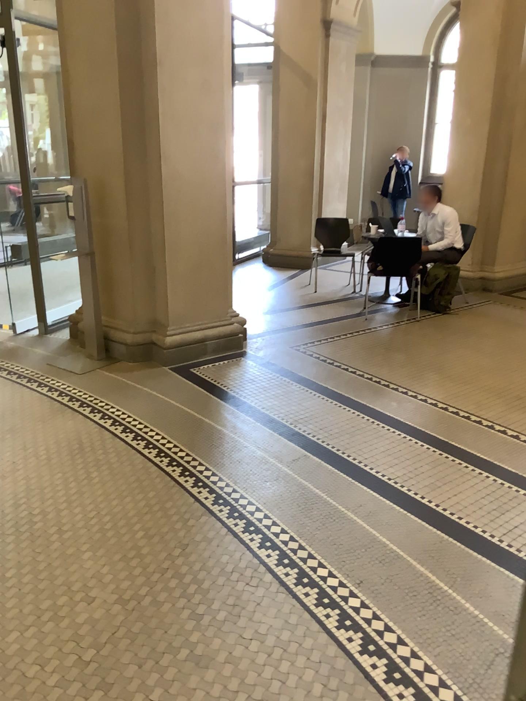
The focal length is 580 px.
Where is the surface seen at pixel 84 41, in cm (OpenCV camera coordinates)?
(-122, -209, 397)

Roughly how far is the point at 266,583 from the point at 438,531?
0.81 meters

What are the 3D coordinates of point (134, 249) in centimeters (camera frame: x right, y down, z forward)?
(-97, -74, 438)

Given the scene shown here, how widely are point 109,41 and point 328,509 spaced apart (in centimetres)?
339

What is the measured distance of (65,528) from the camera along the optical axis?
8.09ft

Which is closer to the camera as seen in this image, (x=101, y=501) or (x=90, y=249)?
(x=101, y=501)

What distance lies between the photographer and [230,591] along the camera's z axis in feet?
6.98

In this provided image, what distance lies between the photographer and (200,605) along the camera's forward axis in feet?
6.76

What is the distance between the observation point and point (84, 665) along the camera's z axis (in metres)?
1.82

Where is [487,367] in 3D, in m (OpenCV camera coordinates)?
(1.71, 0.14, 4.45)

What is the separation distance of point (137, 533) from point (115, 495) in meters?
0.33

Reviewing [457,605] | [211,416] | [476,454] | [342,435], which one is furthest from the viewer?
[211,416]

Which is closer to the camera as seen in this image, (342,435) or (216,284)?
(342,435)

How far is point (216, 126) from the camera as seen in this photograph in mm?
4133

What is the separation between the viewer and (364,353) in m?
4.71

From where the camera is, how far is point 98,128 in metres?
4.12

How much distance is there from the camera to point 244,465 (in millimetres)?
3004

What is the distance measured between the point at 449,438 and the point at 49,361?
2.91 meters

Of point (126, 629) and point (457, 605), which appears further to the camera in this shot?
point (457, 605)

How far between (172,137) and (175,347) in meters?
1.54

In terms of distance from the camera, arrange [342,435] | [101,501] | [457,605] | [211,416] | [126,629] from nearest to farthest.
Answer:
[126,629], [457,605], [101,501], [342,435], [211,416]

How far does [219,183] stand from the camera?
4.30 m

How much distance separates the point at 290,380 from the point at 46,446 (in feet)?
5.60
